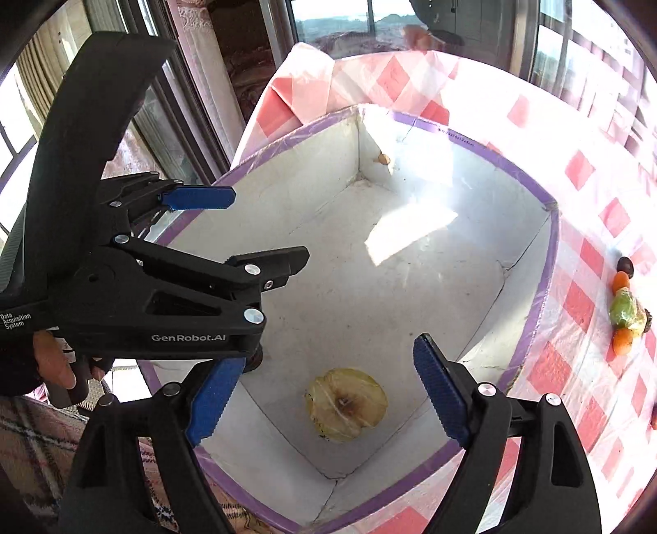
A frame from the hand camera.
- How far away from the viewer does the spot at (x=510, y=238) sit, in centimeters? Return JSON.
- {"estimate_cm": 20.8}
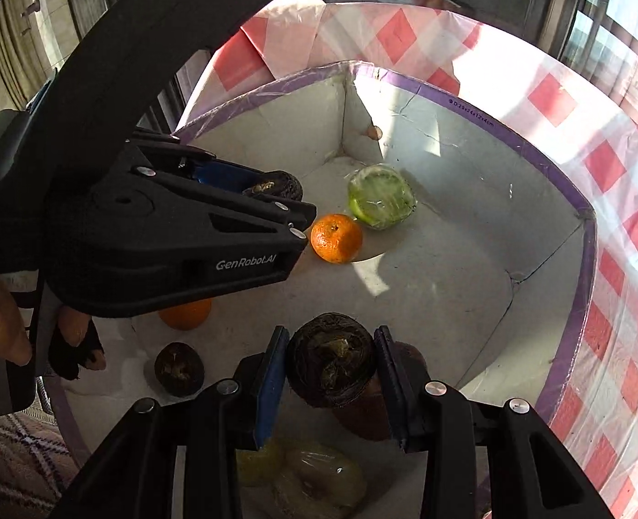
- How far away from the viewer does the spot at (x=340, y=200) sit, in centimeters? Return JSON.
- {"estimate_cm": 27.5}
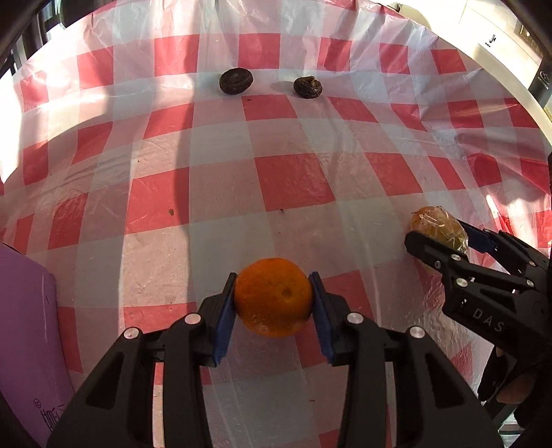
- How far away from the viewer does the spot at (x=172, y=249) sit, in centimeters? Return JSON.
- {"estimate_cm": 13.6}
